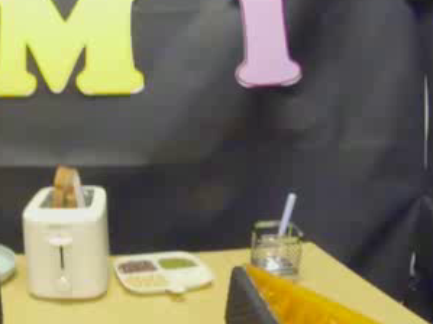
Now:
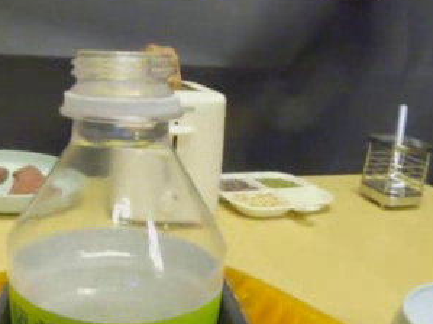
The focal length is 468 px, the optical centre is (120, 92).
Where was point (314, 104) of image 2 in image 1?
[237, 185]
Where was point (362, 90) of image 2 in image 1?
[287, 166]
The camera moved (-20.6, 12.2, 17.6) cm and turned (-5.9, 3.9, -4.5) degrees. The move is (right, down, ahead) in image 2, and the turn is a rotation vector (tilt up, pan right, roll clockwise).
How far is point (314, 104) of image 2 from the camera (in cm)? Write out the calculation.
Same point in image 1: (237, 185)
Lens distortion: too large to triangulate
Depth ≈ 85.9 cm
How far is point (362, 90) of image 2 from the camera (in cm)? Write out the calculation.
Same point in image 1: (287, 166)
Lens distortion: too large to triangulate
Depth ≈ 87.3 cm
